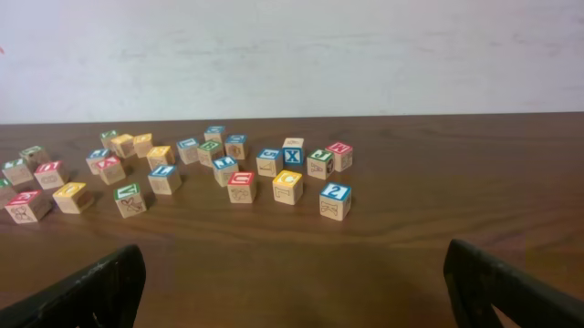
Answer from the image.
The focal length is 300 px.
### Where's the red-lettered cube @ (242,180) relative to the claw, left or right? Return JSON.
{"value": "left"}

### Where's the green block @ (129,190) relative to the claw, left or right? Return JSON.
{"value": "left"}

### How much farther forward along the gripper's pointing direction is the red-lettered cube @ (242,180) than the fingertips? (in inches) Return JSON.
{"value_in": 10.3}

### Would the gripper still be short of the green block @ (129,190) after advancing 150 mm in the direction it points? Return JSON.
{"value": true}

